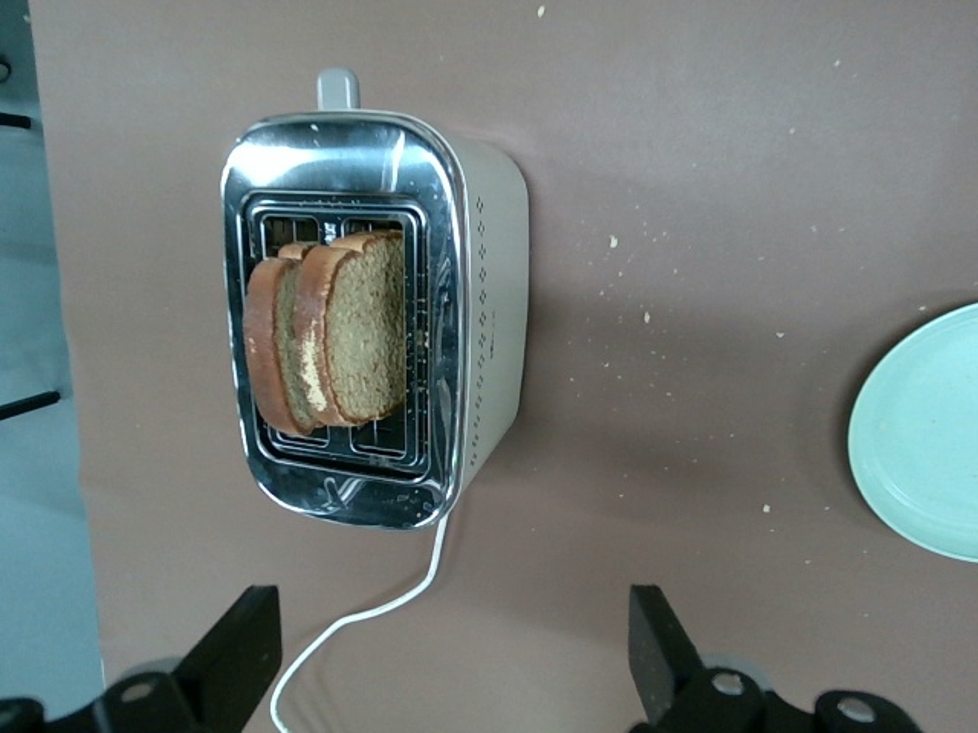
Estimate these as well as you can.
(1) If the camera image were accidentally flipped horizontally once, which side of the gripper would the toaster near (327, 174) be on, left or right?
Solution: right
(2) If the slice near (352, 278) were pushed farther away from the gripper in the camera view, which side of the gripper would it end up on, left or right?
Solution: left
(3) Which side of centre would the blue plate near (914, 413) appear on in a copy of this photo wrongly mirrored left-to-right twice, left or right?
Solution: right
